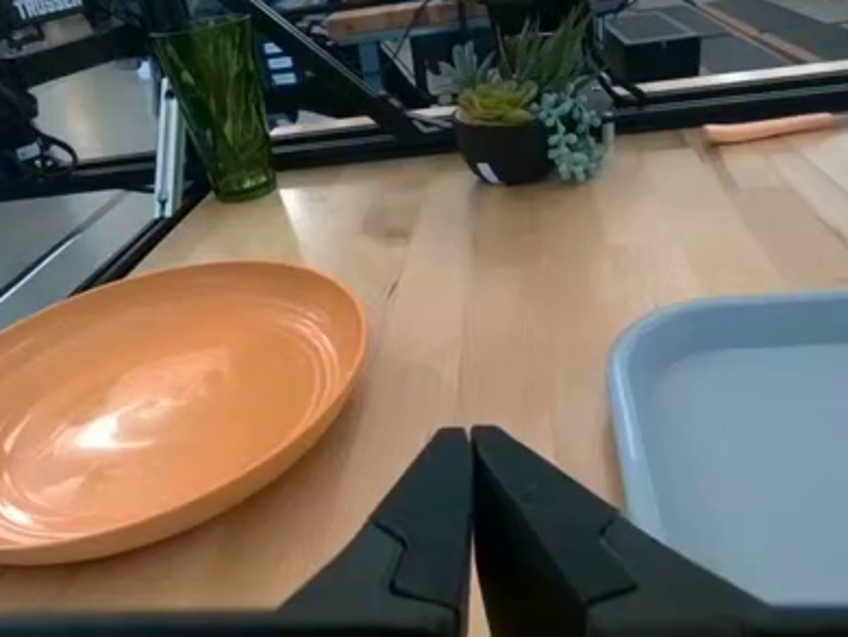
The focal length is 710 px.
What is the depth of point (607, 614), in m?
0.061
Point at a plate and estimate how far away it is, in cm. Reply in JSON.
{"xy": [138, 407], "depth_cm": 39.9}
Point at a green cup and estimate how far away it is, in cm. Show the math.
Location: (205, 53)
Edges: (198, 20), (248, 197)
Size in pixels = sqrt((248 - 198)^2 + (197 - 20)^2) = 184 px
Physical size: about 16.5 cm
Depth = focal length * physical size / size in pixels = 710 * 16.5 / 184 = 63.7 cm
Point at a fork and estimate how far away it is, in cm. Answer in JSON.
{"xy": [742, 131], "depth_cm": 62.5}
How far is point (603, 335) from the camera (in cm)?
39.0
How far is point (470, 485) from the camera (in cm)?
8.6
